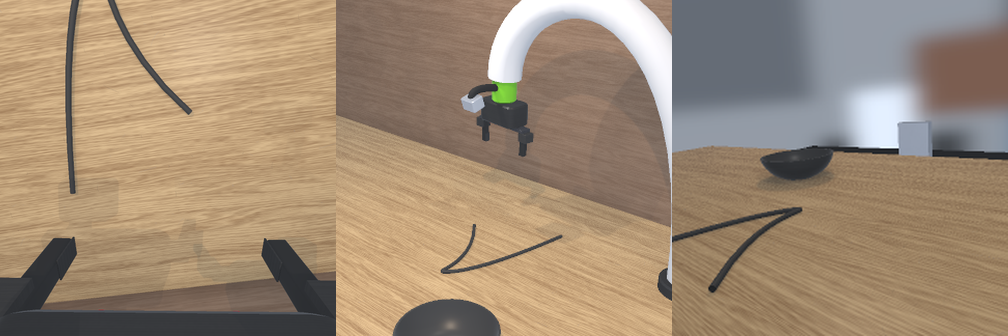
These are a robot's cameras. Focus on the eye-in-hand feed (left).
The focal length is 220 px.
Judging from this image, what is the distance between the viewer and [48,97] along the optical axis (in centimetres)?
24.7

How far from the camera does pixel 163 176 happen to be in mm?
278

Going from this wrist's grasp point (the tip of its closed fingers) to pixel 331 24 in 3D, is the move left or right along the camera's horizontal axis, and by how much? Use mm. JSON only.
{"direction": "right", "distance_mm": 168}

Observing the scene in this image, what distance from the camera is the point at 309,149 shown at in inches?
10.54

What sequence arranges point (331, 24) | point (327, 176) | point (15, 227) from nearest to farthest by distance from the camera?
point (331, 24)
point (327, 176)
point (15, 227)

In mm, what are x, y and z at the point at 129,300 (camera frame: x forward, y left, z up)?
(330, 58, -201)

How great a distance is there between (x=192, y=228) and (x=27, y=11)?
0.312 metres

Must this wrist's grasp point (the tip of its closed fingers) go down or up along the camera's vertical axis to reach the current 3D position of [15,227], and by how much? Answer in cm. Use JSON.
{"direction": "down", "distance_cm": 4.2}

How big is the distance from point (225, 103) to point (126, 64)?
0.118 meters

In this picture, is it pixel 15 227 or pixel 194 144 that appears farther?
pixel 15 227

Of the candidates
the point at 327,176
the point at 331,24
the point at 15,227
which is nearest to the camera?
the point at 331,24

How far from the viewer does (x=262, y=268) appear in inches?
12.84

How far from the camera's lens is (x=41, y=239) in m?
0.307

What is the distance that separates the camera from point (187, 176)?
0.278m

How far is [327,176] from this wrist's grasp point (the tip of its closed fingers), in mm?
265

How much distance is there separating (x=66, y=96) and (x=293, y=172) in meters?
0.288

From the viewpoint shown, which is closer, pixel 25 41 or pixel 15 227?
pixel 25 41

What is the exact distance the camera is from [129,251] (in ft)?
1.032

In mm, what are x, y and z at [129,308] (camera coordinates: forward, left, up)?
(318, 57, -205)

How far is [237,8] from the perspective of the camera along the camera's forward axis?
0.221m

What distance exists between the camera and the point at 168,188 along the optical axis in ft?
0.929

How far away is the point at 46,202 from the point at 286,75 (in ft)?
1.091

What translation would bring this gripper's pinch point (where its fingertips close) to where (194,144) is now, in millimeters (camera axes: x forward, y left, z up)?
(153, -32, 69)

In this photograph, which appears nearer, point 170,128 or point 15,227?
point 170,128

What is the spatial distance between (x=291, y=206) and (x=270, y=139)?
0.101 meters

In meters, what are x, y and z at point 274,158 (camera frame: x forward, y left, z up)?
(0.271, -0.133, 0.012)

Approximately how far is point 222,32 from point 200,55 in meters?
0.031
